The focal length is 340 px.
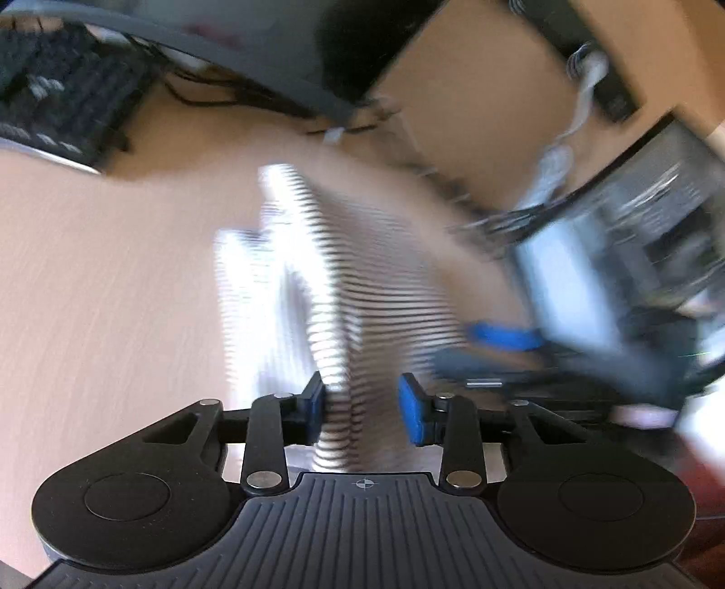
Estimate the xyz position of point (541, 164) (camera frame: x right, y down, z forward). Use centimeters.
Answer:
(27.7, -19.9, 44.6)

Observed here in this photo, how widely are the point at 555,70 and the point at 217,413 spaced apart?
19.99 inches

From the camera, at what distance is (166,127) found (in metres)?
0.250

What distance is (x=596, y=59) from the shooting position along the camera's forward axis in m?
0.269

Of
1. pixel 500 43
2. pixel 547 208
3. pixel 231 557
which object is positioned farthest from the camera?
pixel 547 208

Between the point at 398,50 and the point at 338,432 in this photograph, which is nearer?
the point at 338,432

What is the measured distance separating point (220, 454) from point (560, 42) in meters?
0.512

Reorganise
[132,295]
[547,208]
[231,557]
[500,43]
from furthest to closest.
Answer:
[547,208], [500,43], [132,295], [231,557]

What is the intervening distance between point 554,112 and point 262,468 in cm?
52.1

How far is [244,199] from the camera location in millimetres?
265

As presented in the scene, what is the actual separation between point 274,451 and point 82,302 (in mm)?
173

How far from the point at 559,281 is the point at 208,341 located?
42.6 centimetres

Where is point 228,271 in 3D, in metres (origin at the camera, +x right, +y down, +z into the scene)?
(-0.089, -0.014, 0.210)

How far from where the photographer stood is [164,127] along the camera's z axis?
24.9 cm

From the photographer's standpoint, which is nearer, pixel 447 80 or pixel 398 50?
pixel 398 50

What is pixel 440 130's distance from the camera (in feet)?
1.374

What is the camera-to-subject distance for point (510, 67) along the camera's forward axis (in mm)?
336

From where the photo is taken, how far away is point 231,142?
289 millimetres

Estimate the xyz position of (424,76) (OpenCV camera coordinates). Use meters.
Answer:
(0.077, -0.276, 0.363)

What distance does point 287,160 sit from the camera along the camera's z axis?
0.323 metres

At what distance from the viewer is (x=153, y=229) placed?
0.202 metres
